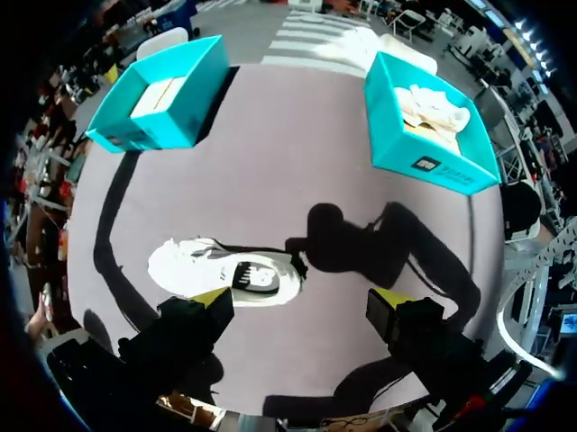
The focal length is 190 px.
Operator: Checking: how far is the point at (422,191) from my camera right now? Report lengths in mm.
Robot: 397mm
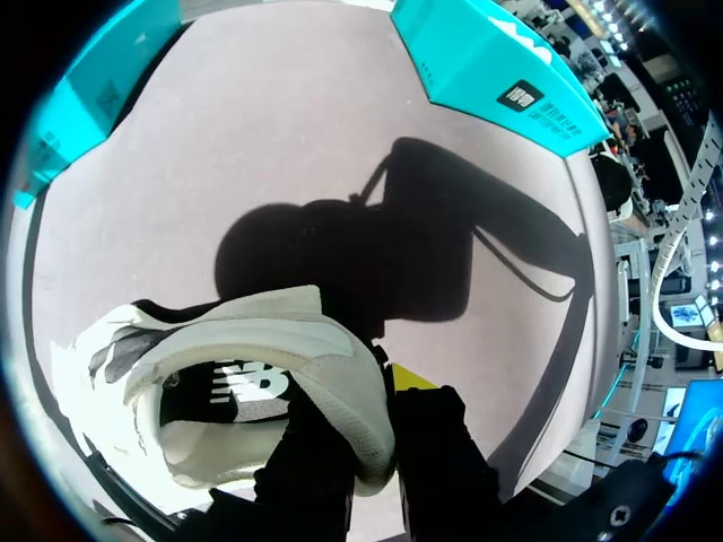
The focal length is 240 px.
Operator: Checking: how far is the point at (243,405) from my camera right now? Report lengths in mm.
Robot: 119mm
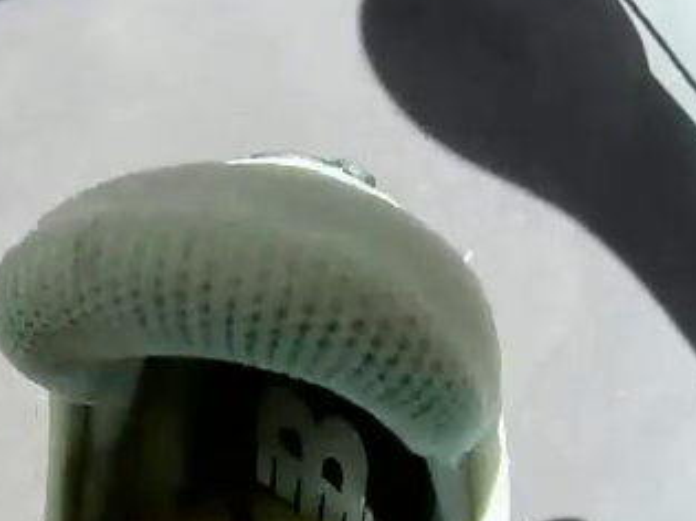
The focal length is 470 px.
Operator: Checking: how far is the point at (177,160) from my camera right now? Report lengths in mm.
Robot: 152mm
